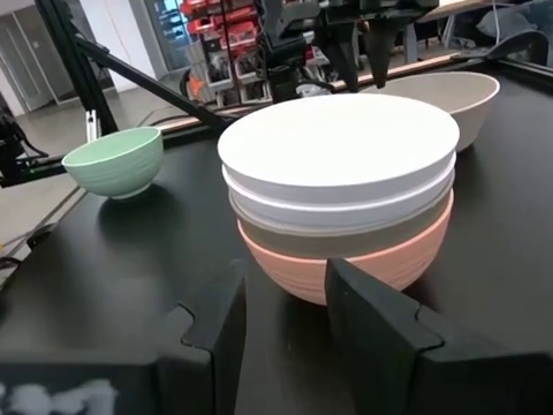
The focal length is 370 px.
### What's nearer the camera in this picture, point (0, 142) or point (499, 186)?
Point (499, 186), it seems.

### What's nearer the camera in this picture, point (310, 279) or point (512, 57)?
Point (310, 279), it seems.

### What's nearer the camera in this picture, point (164, 46) or point (104, 387)?
Point (104, 387), it seems.

